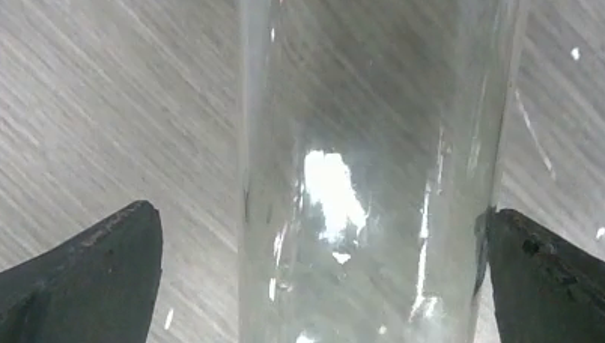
Which of the two, the spot at pixel (187,32) or the spot at pixel (86,330), is further from the camera?
=> the spot at pixel (187,32)
Going by depth from the camera, is the spot at pixel (115,12) the nearer one relative to the spot at pixel (134,258)? (yes/no)
=> no
What's the z-distance of the spot at pixel (36,232) from the camera? I need it in cm. No need to be exact.
=> ~21 centimeters
What's the depth of the spot at pixel (283,273) in this frame? I need it in cm. No need to be exact.
=> ~20 centimeters
What distance is there between the spot at pixel (36,232) and the spot at pixel (187,32)? I need it in cm. No need to be exact.
=> ~8 centimeters
Between the spot at pixel (297,244) and the spot at pixel (86,330), how far is it? I need it in cm. No need to be exact.
=> ~9 centimeters
What's the distance from my viewpoint to the spot at pixel (297,244)? I need it in cm. No need to be exact.
=> ~19 centimeters
